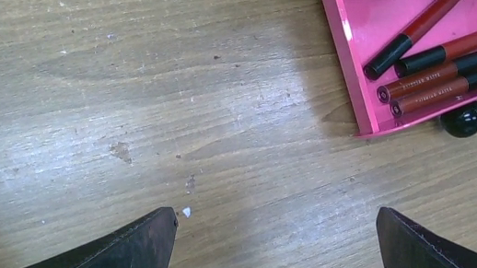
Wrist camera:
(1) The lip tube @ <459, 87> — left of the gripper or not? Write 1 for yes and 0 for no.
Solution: 0
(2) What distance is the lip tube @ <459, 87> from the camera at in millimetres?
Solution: 272mm
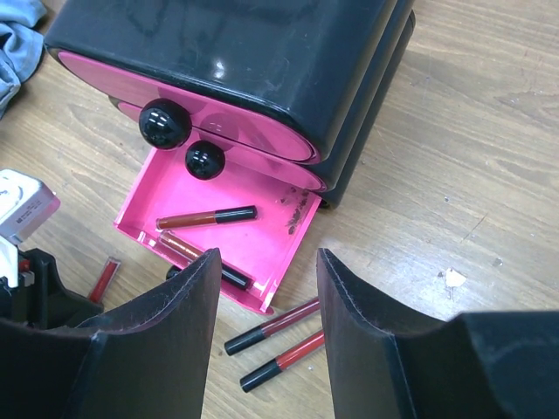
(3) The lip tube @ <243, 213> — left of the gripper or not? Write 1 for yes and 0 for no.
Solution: 1
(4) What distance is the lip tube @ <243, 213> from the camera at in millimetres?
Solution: 320mm
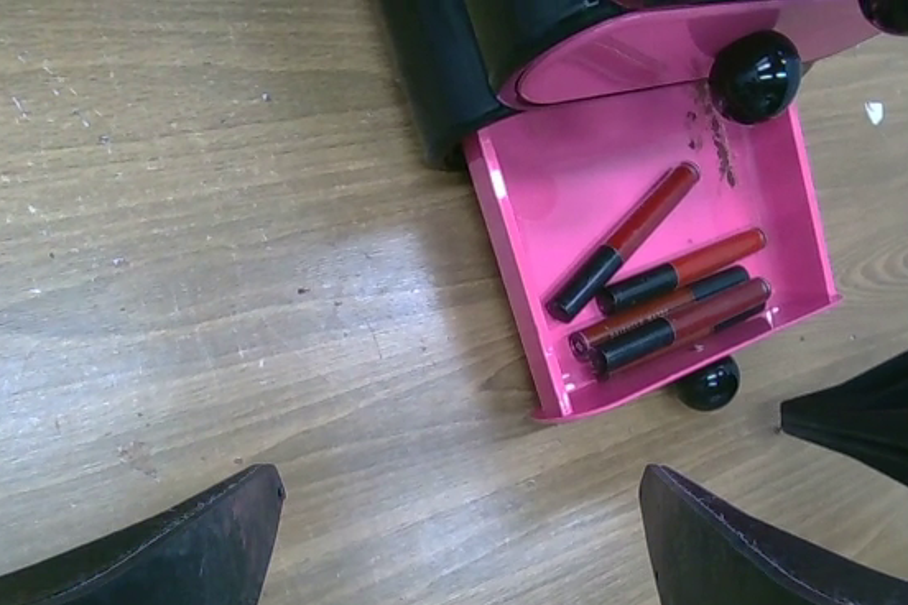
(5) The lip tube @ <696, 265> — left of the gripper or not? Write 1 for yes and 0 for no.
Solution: 0
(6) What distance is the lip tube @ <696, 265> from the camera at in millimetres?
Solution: 303mm
